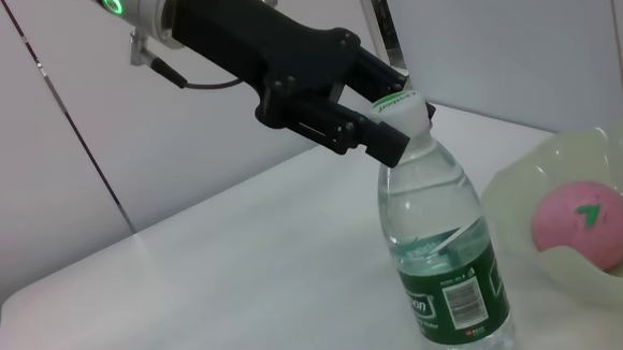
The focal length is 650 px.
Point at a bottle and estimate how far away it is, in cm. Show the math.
Pixel: (435, 231)
Opposite edges: (390, 250), (484, 219)
Span in the image = sqrt((484 - 390)**2 + (250 - 219)**2) = 99 px
True span ~ 5.8 cm
Depth = focal length * true span / span in the image = 650 * 5.8 / 99 = 38.1 cm
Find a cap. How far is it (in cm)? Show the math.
Pixel: (402, 110)
Opposite edges: (380, 99), (429, 122)
Span in the image = sqrt((429 - 380)**2 + (122 - 99)**2) = 54 px
True span ~ 3.0 cm
Depth = focal length * true span / span in the image = 650 * 3.0 / 54 = 36.1 cm
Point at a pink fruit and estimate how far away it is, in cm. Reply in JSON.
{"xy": [583, 215], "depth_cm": 44.2}
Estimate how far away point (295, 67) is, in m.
0.36
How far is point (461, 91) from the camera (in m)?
0.82
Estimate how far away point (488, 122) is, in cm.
78.4
